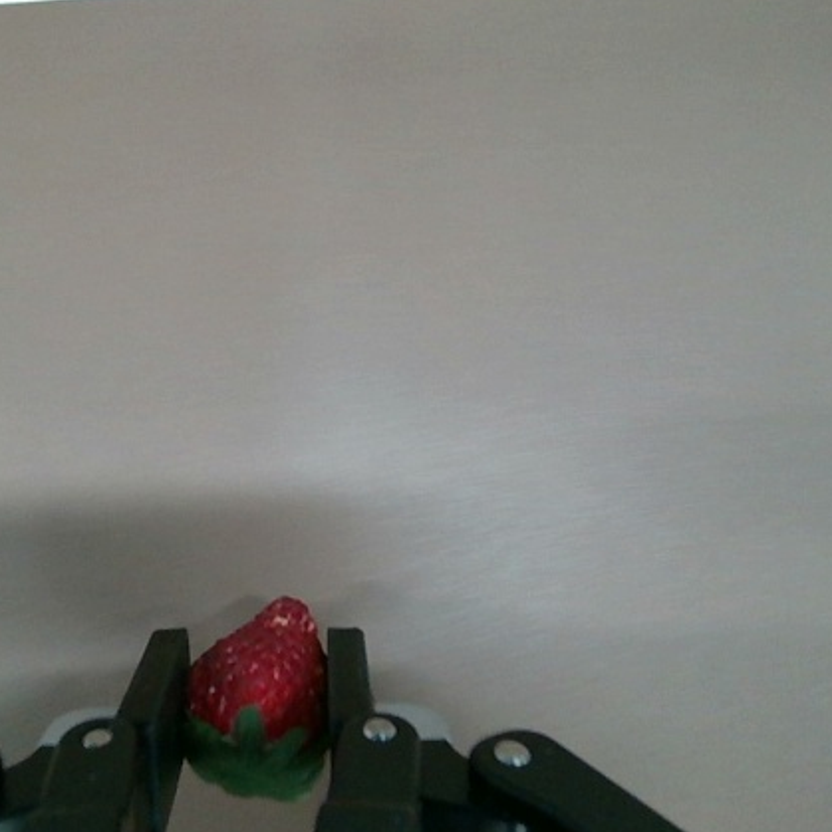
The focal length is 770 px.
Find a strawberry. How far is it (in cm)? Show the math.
Location: (257, 688)
Opposite edges: (257, 614), (257, 795)
Span in the image = 795 - 614 = 181 px
Real span: about 3.2 cm
Depth = focal length * real span / span in the image = 770 * 3.2 / 181 = 13.6 cm
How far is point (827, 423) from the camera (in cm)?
18.7
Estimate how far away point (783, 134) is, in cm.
20.1
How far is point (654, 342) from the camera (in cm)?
19.0
